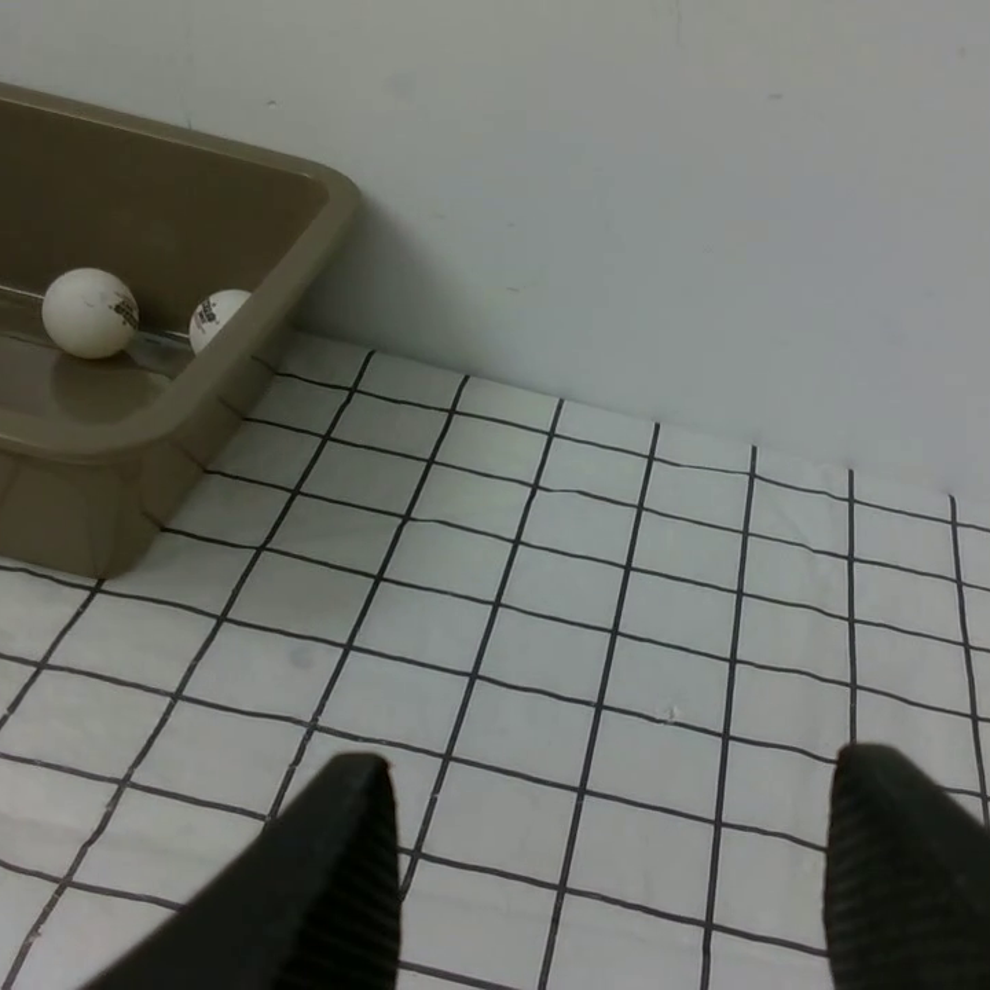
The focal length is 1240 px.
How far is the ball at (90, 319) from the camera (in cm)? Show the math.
True size ≈ 3.9 cm
Opposite edges: (90, 268), (90, 358)
Size in the image = 358 − 268 = 90 px
Depth = focal length × true size / size in the image = 1240 × 3.9 / 90 = 53.7 cm
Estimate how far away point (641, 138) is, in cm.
51.7
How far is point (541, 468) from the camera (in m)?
0.562
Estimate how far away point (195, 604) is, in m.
0.463
